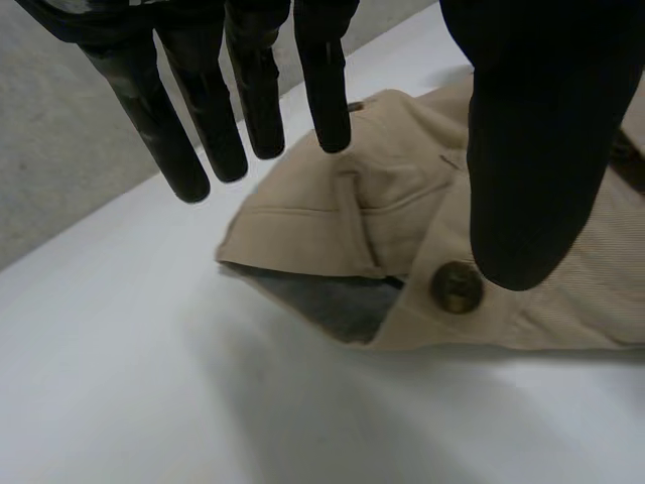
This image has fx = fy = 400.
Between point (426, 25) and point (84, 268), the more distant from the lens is point (426, 25).
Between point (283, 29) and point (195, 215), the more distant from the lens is point (283, 29).
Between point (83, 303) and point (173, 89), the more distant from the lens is point (173, 89).
